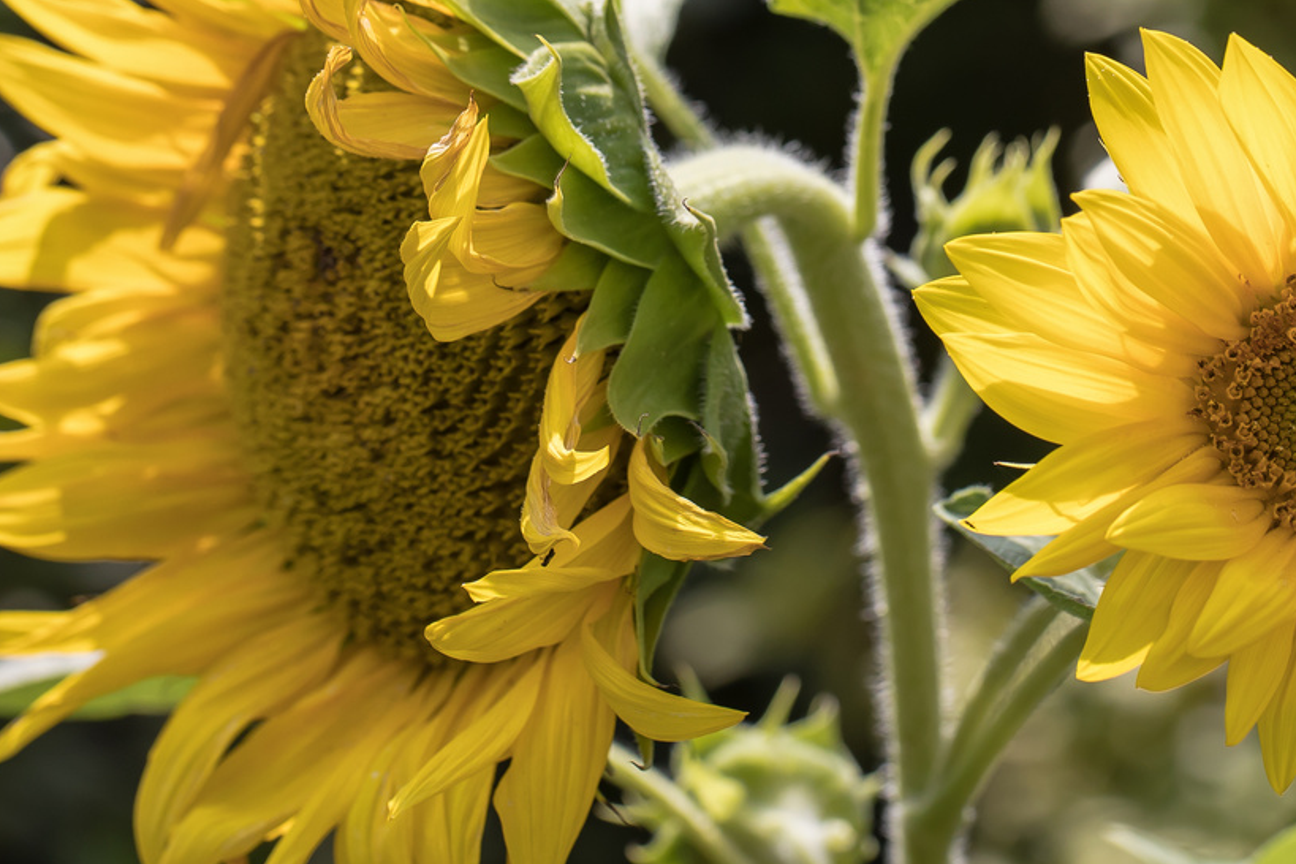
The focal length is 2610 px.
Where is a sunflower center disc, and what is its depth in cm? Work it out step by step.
Location: (367, 383)
Edges: (296, 46), (434, 655)
Apparent size = √((434 − 296)² + (655 − 46)²) = 624 px
True size ≈ 7.6 cm
Depth = focal length × true size / apparent size = 2610 × 7.6 / 624 = 31.8 cm
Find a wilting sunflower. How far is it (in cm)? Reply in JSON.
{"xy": [310, 378], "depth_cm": 32.0}
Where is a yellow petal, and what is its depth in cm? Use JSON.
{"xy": [57, 242], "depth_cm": 34.8}
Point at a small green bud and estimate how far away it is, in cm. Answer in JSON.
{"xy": [765, 817], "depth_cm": 35.1}
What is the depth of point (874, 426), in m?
0.315
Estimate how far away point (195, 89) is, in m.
0.343
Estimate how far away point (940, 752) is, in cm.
32.7
